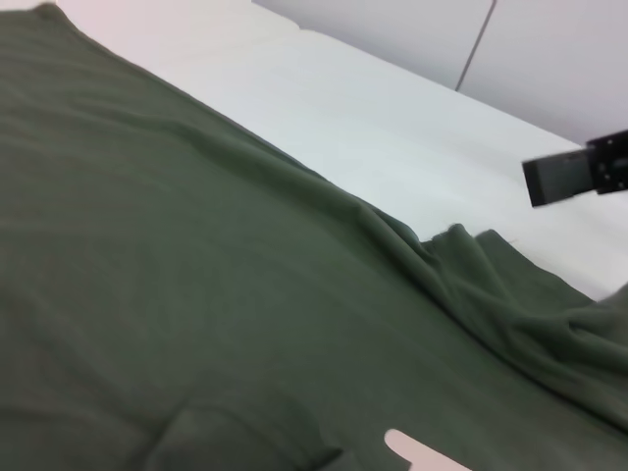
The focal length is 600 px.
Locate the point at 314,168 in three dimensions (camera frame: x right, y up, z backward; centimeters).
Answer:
(0.5, 5.5, -46.0)

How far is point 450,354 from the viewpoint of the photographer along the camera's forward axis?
1.046 ft

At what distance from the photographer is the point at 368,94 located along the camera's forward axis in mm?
639

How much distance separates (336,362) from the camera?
0.953 ft

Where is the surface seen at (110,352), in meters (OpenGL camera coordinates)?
(-0.085, -0.049, -0.258)

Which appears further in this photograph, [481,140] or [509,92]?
[509,92]

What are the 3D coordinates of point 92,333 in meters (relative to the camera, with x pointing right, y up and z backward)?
(-0.094, -0.041, -0.264)

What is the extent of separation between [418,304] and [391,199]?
12.8cm

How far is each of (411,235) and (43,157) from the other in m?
0.231

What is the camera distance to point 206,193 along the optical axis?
1.252 feet

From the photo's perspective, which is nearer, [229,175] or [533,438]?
[533,438]

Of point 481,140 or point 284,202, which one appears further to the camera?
point 481,140

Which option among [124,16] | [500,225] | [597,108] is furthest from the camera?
[597,108]

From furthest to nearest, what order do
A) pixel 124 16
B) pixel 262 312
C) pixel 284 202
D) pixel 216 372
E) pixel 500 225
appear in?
pixel 124 16 > pixel 500 225 > pixel 284 202 > pixel 262 312 > pixel 216 372

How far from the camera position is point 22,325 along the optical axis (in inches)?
10.13

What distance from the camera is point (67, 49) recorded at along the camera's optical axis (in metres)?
0.501

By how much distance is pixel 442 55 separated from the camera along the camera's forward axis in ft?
2.522

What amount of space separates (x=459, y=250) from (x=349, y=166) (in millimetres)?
144

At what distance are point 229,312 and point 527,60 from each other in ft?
1.924

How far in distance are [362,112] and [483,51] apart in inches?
9.88

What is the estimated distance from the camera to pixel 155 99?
46.9cm

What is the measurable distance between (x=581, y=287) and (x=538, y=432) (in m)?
0.173

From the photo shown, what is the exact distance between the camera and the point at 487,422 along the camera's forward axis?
28.6 centimetres
